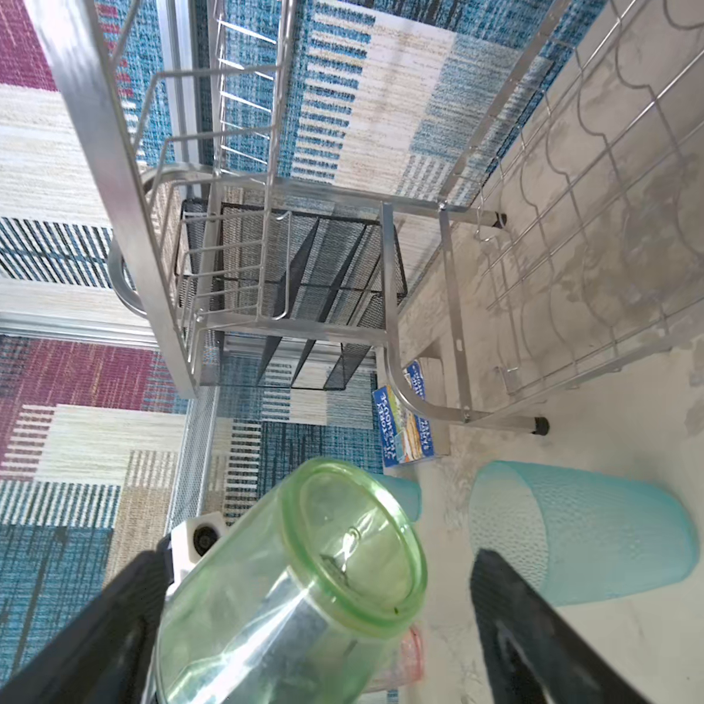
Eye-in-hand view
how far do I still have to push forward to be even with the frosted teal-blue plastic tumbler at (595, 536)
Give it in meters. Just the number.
0.091
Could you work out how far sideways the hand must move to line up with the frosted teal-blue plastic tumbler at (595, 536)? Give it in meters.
right by 0.158
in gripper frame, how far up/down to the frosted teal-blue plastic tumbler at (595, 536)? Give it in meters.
down by 0.101
